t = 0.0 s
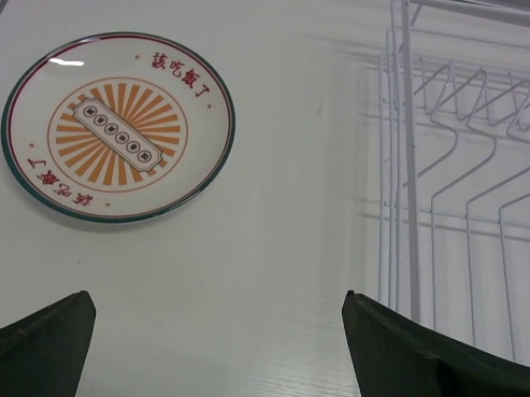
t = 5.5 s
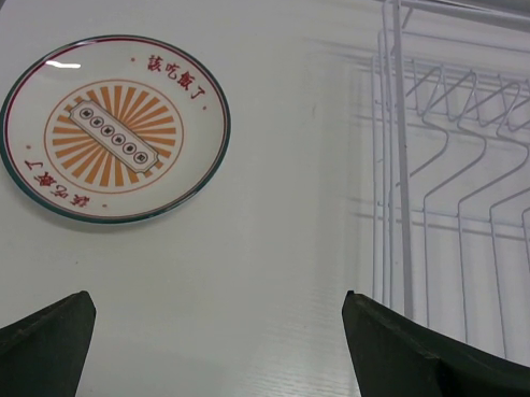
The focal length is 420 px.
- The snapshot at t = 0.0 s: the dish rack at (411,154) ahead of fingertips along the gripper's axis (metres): 0.251
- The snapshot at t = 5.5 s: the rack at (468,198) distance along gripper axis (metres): 0.213
